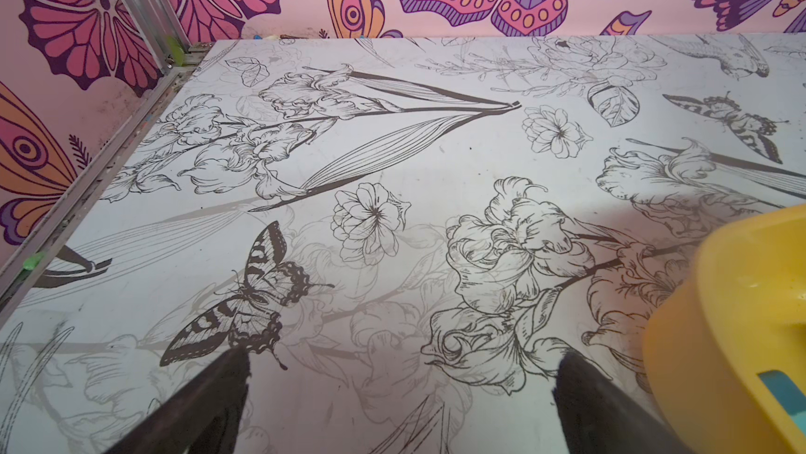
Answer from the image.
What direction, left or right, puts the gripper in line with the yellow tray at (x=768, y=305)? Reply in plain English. Easy: right.
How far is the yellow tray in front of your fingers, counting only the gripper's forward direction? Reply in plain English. Looks like 6.6 cm.
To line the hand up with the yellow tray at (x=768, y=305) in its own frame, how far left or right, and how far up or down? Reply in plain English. Shift 20.0 cm right and 4.4 cm down.
